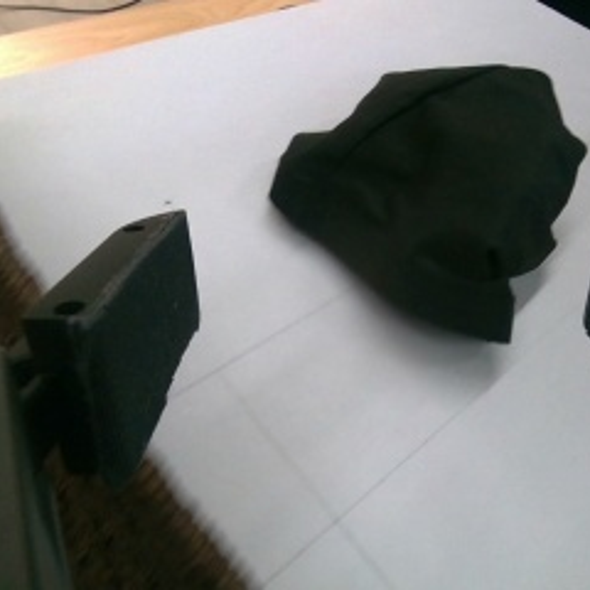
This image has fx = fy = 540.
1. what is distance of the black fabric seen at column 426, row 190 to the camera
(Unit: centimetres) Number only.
27.8
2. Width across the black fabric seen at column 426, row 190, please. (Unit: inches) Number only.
5.4
